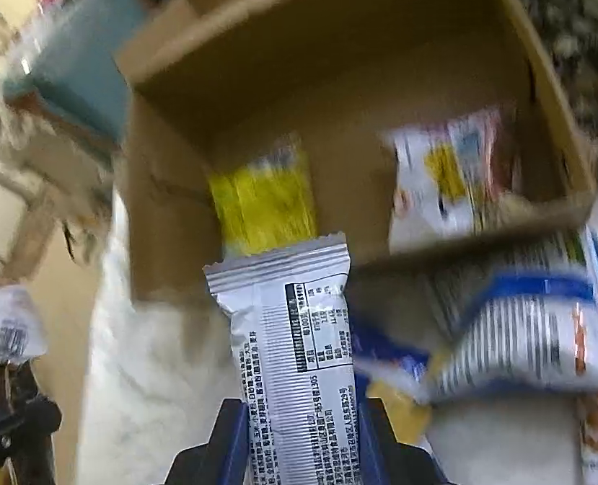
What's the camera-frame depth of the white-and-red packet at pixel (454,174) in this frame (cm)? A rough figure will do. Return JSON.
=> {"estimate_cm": 25}
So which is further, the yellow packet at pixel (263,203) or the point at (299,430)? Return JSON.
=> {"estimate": "yellow packet at pixel (263,203)"}
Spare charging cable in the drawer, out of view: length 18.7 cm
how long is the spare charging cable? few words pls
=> 18.7 cm
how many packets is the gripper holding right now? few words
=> just one
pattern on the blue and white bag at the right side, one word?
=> stripes
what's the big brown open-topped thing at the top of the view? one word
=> box
